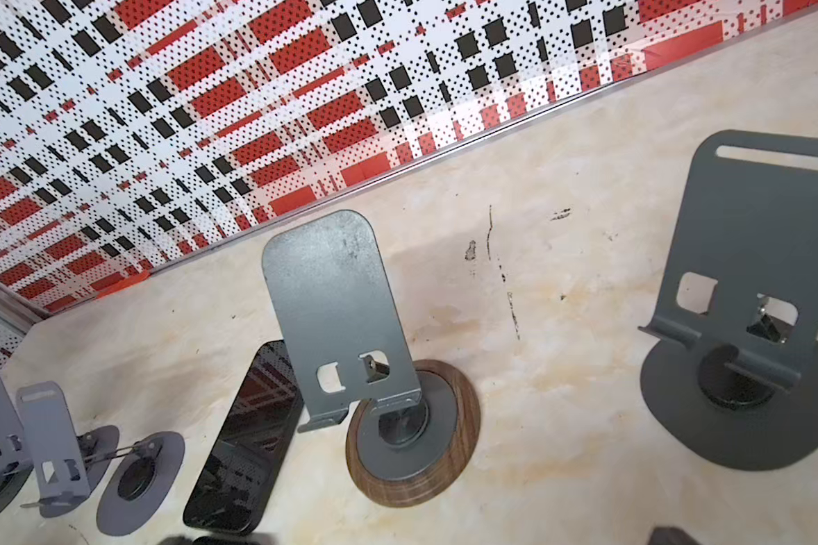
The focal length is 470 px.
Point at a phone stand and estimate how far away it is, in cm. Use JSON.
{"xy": [798, 208], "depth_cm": 16.4}
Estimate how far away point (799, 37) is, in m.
0.370
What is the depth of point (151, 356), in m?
0.514
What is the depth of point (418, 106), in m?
0.538
